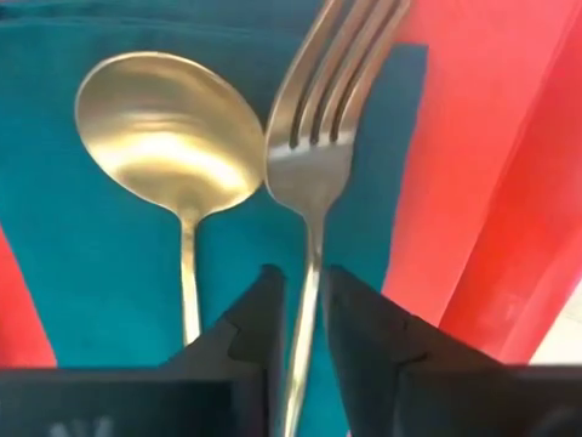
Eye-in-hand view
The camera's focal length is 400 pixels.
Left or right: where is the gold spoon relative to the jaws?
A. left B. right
A.
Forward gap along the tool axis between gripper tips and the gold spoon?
1.7 cm
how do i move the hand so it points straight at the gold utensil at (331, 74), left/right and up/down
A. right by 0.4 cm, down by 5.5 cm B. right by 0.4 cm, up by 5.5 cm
B.
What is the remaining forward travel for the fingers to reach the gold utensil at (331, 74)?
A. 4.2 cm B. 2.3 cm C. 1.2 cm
C.
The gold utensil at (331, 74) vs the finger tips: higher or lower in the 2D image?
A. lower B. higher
B.
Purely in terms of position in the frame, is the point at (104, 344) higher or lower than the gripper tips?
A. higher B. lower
B.
